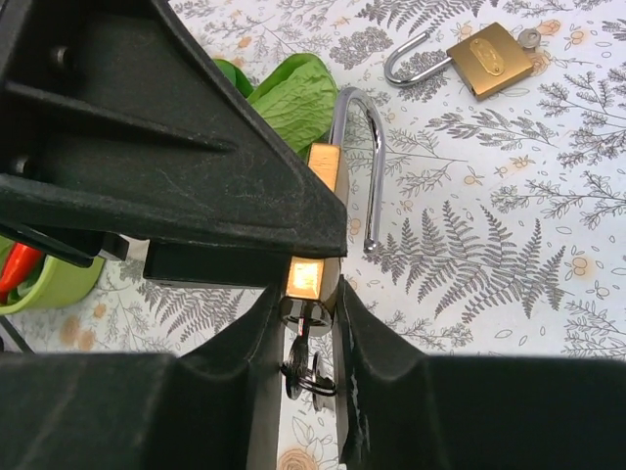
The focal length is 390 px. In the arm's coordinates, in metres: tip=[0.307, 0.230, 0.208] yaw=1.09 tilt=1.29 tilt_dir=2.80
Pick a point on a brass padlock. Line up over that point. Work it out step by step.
Brass padlock: pixel (490, 61)
Where the gripper would land: (309, 288)
Gap right in the picture ≈ 0.096 m
Gap up in the picture ≈ 0.240 m
Picture right, in the arm's axes = (cos(yaw), sin(yaw)) = (cos(1.09), sin(1.09)) = (0.462, 0.887)
Picture up, in the arm's axes = (-sin(yaw), cos(yaw)) = (-0.887, 0.462)
Move = gap right * picture right + gap up * picture up = 0.096 * (0.462, 0.887) + 0.240 * (-0.887, 0.462) = (-0.169, 0.196) m
New position = tip + move = (0.307, 0.230) + (-0.169, 0.196) = (0.138, 0.426) m
Length of the move = sqrt((-0.169)^2 + 0.196^2) = 0.259 m
Lined up already (within 0.02 m)? 0.259 >= 0.02, so no
